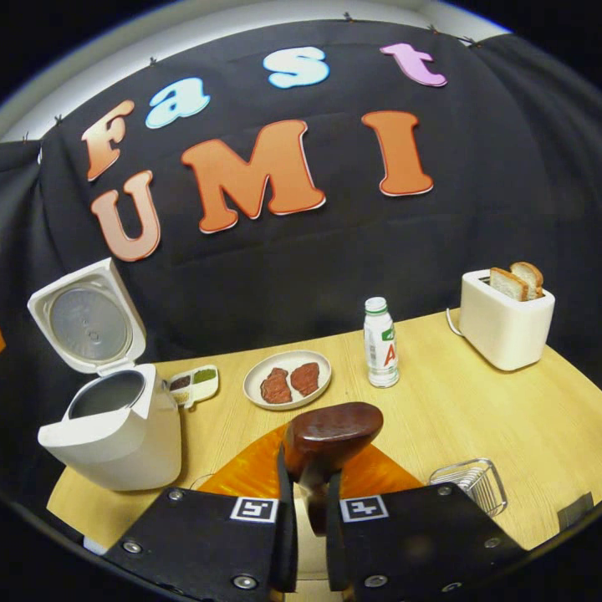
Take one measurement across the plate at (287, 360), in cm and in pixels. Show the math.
Actual size ≈ 20.7 cm
Opposite edges: (244, 391), (331, 369)
Size in pixels = √((331 - 244)² + (391 - 369)²) = 90 px
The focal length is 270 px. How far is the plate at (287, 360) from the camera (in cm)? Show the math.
Distance = focal length × actual size / size in pixels = 270 × 20.7 / 90 = 62.1 cm
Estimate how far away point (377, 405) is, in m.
0.462
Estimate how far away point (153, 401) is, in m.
0.380
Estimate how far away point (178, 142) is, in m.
0.575
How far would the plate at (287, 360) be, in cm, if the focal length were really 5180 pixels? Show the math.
Distance = focal length × actual size / size in pixels = 5180 × 20.7 / 90 = 1191.4 cm
